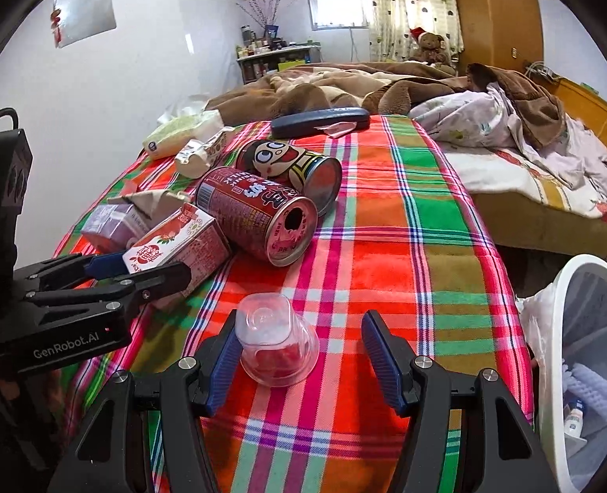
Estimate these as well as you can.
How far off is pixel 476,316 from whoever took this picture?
0.115m
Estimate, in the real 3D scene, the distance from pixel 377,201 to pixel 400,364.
0.151m
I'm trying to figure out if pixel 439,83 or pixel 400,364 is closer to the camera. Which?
Pixel 400,364
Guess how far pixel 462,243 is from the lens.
0.154m
